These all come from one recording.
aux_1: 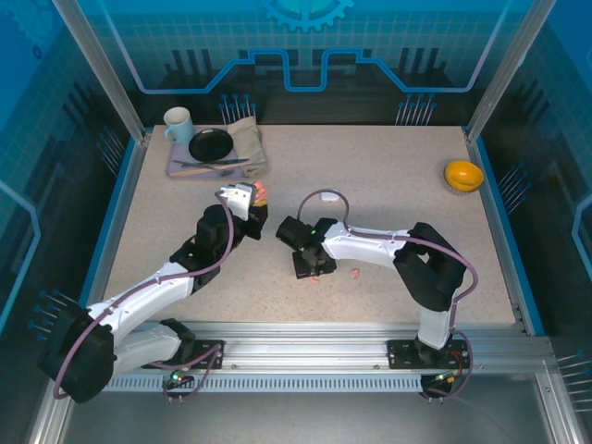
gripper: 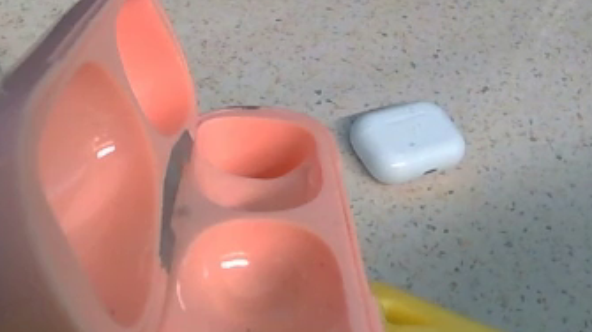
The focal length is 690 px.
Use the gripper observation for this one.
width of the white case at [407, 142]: 0.042 m
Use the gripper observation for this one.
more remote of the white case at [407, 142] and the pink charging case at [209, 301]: the white case
